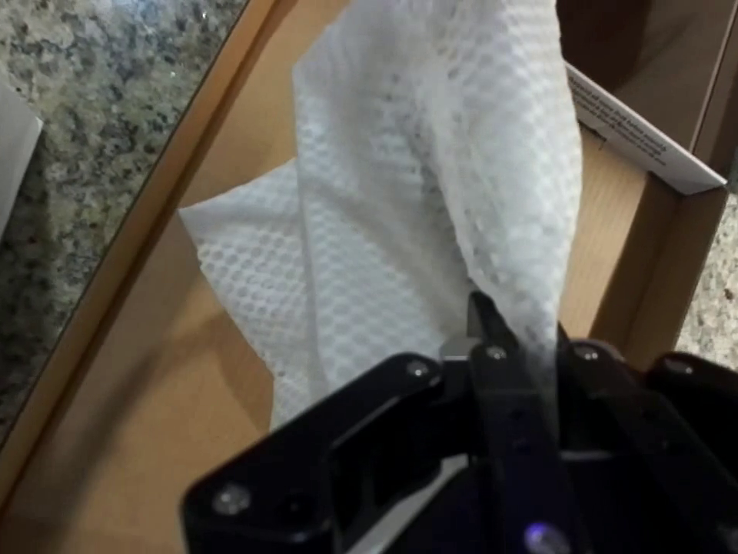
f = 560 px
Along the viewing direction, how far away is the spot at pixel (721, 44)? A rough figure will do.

46 cm

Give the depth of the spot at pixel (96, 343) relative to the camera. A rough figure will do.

30 cm

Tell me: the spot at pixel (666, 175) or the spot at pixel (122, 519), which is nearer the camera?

the spot at pixel (122, 519)

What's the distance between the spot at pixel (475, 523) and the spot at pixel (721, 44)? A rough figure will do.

52 cm

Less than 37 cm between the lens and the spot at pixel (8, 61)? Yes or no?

yes

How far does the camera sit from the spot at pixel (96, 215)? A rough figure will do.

30 cm

